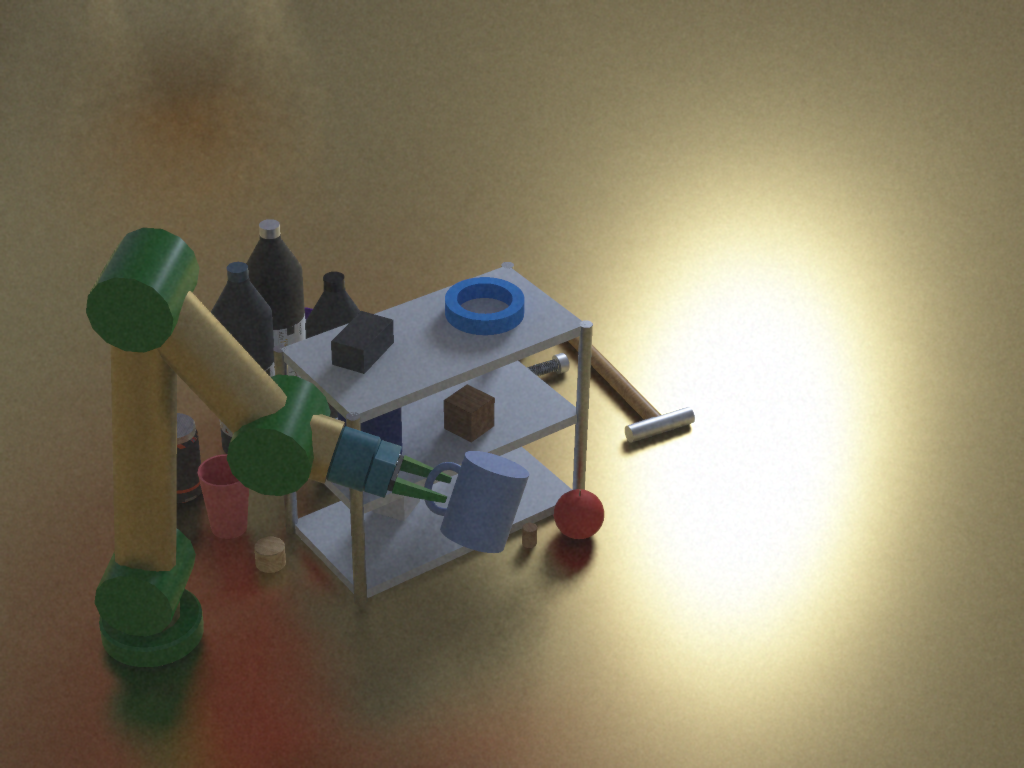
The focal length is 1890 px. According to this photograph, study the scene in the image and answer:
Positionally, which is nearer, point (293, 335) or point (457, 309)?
point (457, 309)

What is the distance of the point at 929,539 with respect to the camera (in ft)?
8.805

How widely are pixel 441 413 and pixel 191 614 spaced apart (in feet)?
1.453

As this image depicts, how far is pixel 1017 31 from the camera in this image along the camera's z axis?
407.3 cm

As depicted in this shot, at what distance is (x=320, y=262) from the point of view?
326.4 centimetres

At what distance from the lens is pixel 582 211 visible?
3420 millimetres

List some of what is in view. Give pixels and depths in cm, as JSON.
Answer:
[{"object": "cylinder", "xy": [529, 535], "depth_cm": 264.1}]

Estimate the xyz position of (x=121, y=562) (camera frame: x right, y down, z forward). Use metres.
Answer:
(-0.494, 0.226, 2.390)

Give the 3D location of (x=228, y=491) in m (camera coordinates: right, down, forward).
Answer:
(-0.390, 0.148, 2.601)

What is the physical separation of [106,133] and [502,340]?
4.643ft

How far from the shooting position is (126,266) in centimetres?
212.8

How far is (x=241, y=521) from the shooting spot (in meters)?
2.652

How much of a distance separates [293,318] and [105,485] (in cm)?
36.8

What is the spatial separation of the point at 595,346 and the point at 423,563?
2.017ft

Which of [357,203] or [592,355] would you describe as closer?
[592,355]

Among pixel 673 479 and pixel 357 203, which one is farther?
pixel 357 203

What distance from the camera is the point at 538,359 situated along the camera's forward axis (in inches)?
119.47

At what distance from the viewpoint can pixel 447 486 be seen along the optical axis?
2740 mm
